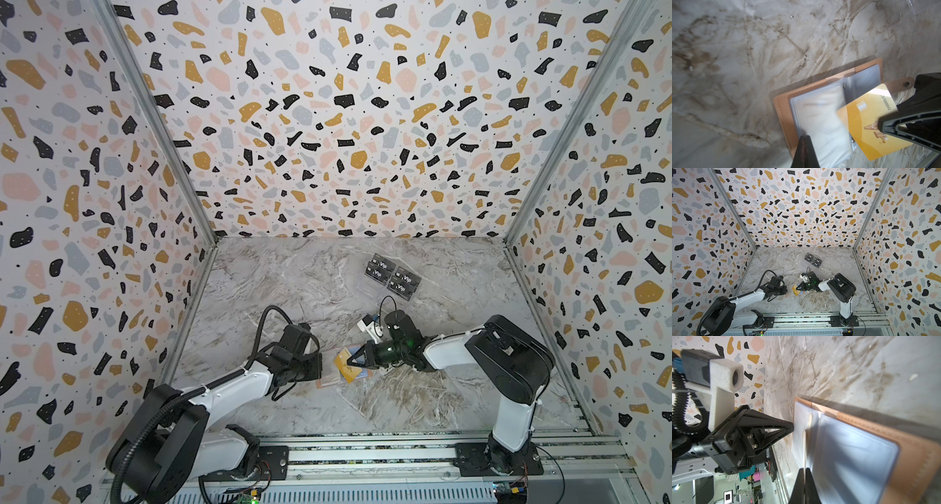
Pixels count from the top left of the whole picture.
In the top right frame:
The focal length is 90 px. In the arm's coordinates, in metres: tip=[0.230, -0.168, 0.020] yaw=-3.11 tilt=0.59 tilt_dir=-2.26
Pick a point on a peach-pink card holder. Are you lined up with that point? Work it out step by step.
Peach-pink card holder: pixel (782, 110)
Spot straight below the gripper: (801, 136)
Offset right in the image ≈ -0.020 m
Offset up in the image ≈ 0.030 m
Image right, in the arm's axes = (cos(yaw), sin(yaw)) = (cos(-3.11), sin(-3.11)) = (-1.000, -0.032)
Image up, in the arm's axes = (-sin(yaw), cos(yaw)) = (0.032, -1.000)
Move = offset right * image right + offset up * image up = -0.020 * (-1.000, -0.032) + 0.030 * (0.032, -1.000) = (0.021, -0.029) m
New position = tip + move = (0.230, -0.168) + (0.021, -0.029) = (0.251, -0.197) m
Length of the move = sqrt(0.021^2 + (-0.029)^2) = 0.036 m
Lined up (within 0.02 m)? 0.036 >= 0.02, so no
